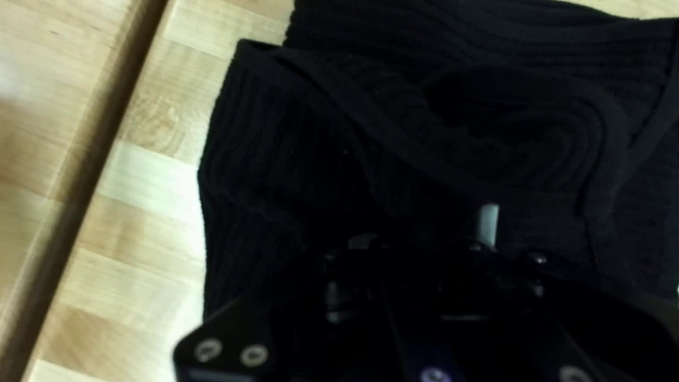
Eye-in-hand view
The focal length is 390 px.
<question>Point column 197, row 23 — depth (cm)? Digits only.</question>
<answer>18.7</answer>
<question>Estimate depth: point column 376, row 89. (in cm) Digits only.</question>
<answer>15.1</answer>
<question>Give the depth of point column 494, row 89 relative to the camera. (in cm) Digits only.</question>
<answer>16.4</answer>
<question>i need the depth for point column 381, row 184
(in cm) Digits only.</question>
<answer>14.7</answer>
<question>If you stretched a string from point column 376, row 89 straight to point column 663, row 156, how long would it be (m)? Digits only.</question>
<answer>0.132</answer>
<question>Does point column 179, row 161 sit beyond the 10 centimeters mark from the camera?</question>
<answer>Yes.</answer>
